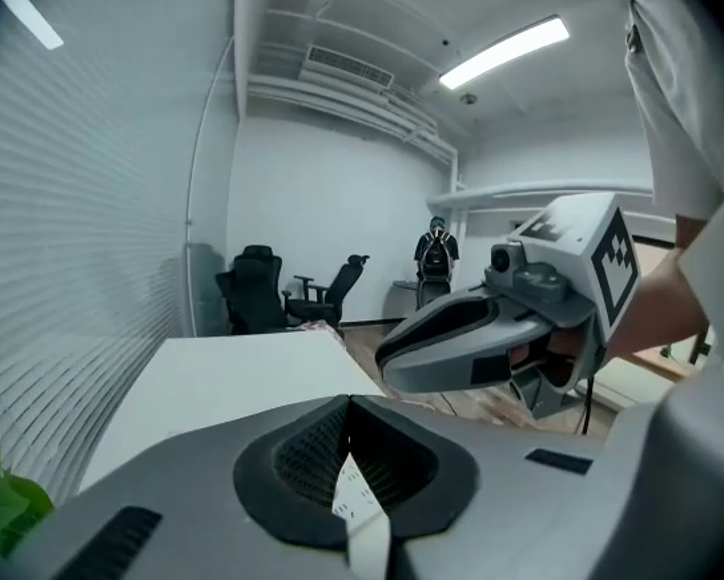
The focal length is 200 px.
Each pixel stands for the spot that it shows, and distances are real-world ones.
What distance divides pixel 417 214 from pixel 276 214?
2.037 metres

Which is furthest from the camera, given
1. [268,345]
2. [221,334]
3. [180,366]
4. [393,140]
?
[393,140]

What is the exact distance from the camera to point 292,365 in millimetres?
528

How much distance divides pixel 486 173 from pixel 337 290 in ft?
8.753

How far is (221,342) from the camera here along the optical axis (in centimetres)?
57.1

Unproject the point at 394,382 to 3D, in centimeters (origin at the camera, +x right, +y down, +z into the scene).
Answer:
(2.0, 5.4, 11.1)

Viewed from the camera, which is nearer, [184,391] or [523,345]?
[523,345]

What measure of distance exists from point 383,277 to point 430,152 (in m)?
2.004

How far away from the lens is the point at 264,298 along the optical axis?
4.654 ft

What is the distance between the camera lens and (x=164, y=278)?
566mm

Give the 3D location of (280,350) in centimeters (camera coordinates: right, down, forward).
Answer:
(-26.3, 19.7, 59.7)

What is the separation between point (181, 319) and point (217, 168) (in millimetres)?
1170

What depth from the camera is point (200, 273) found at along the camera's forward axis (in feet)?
3.306

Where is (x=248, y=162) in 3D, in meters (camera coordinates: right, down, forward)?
(-1.220, -1.419, 1.792)

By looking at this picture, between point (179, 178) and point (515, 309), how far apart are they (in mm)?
1108

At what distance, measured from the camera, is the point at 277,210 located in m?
2.073

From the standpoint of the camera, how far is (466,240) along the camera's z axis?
114.98 inches

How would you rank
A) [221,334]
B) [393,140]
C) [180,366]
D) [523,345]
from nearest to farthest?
[523,345]
[180,366]
[221,334]
[393,140]

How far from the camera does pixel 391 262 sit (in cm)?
293.2

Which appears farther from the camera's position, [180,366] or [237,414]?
[180,366]

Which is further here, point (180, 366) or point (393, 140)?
point (393, 140)

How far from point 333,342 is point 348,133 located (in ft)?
8.857

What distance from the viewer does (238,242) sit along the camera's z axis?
194.9 cm
